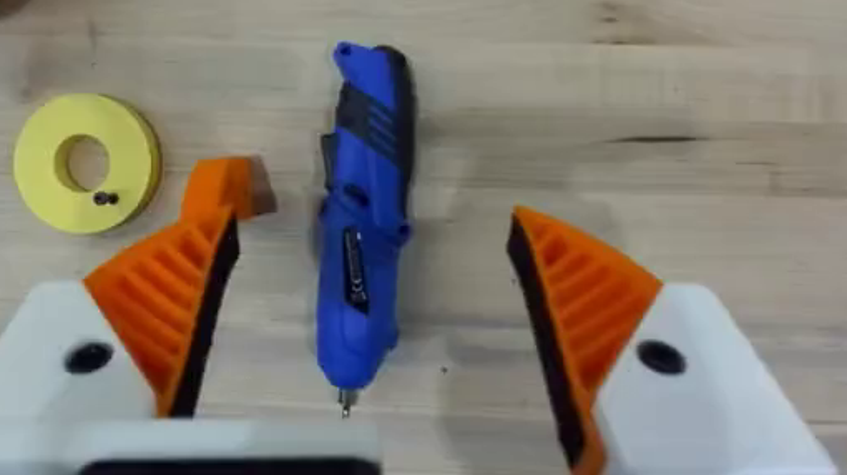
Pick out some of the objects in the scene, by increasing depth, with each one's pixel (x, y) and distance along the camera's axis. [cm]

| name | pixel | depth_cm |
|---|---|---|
| blue utility knife | [369, 155] | 34.8 |
| yellow tape roll | [44, 183] | 38.2 |

